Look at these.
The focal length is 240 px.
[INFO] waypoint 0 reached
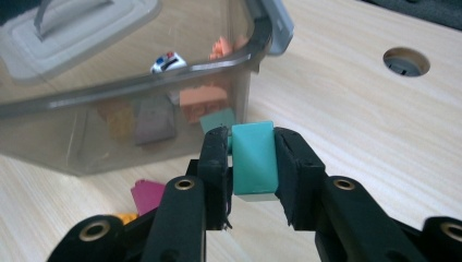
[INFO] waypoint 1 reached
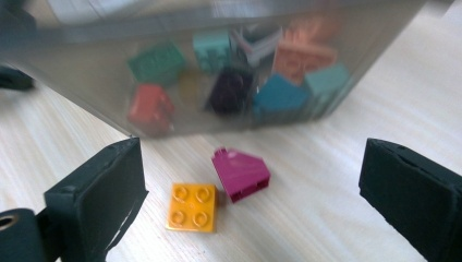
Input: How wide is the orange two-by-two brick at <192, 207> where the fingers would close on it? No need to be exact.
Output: 33 mm
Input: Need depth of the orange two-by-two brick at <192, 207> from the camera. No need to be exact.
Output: 162 mm
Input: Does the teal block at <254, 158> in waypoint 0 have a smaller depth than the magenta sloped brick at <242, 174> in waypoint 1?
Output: yes
